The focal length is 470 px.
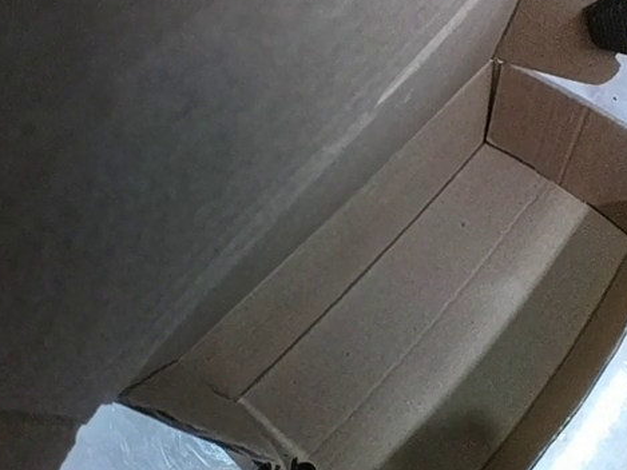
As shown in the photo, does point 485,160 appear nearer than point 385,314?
No

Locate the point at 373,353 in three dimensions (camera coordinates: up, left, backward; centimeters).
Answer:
(-4.6, -2.4, -18.1)

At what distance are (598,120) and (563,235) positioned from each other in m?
0.055

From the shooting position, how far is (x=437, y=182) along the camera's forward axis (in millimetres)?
201

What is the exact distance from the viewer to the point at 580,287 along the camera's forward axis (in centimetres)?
18.5

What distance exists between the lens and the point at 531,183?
0.680 feet

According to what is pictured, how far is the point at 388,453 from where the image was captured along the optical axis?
0.163m

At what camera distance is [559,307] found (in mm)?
182

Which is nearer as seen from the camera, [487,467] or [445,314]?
[487,467]

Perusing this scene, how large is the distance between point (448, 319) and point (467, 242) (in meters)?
0.036

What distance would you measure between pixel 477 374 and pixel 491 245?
57 millimetres

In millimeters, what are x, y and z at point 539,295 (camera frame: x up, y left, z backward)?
(-25, -97, -185)

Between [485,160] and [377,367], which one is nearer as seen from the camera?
[377,367]

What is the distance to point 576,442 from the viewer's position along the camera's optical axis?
0.162 metres

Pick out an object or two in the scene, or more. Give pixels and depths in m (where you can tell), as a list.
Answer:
- tray (439, 329): 0.183 m
- rounded ear (558, 24): 0.145 m
- lid (146, 154)

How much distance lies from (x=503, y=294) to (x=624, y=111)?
0.157 m

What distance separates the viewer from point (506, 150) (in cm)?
21.3

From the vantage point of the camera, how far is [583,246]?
19.3 cm
